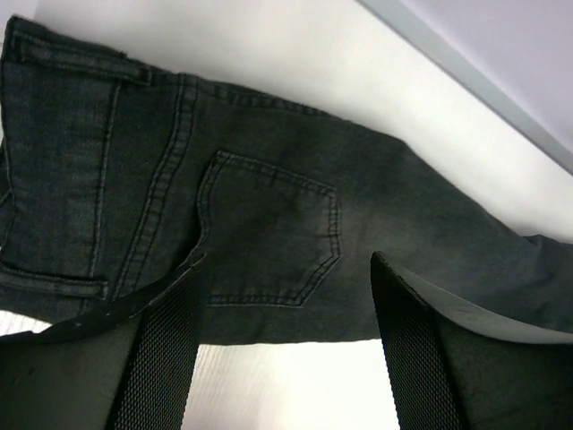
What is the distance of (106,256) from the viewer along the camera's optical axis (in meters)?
0.224

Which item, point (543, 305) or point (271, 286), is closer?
point (271, 286)

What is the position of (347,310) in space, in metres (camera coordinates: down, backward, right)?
(0.091, -0.340, 0.055)

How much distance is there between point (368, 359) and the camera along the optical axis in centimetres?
39.7

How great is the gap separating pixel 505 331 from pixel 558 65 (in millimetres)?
377

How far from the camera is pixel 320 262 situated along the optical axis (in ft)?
1.041

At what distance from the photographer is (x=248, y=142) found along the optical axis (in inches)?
10.13

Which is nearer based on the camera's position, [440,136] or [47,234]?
[47,234]

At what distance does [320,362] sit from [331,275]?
4.20 inches

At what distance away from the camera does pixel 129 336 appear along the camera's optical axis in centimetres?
7.7

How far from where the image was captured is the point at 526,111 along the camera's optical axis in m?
0.430

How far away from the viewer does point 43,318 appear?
22.6cm

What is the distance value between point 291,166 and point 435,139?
181 mm

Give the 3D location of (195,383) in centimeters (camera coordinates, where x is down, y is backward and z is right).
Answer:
(14.7, -30.6, -8.4)

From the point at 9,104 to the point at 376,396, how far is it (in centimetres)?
44.0

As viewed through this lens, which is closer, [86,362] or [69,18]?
[86,362]

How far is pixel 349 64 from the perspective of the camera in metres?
0.308

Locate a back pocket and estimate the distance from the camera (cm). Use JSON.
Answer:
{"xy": [269, 233], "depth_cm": 29.5}
